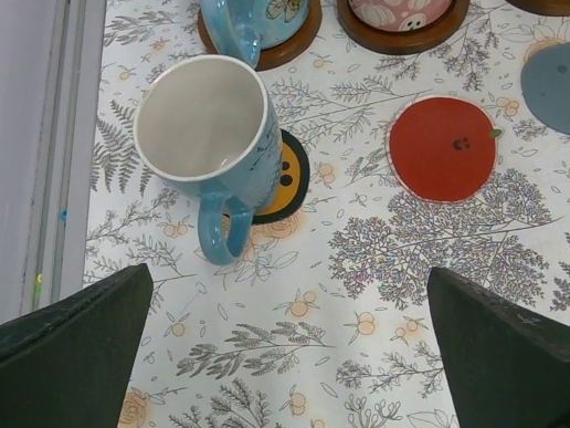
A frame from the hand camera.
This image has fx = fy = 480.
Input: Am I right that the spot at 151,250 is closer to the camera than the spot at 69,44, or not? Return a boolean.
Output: True
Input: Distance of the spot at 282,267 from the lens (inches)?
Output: 13.6 in.
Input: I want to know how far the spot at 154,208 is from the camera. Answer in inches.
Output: 15.0 in.
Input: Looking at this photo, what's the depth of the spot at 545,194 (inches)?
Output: 12.8 in.
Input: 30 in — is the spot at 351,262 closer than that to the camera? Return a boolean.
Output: True
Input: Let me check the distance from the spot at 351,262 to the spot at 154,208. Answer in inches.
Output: 6.4 in.
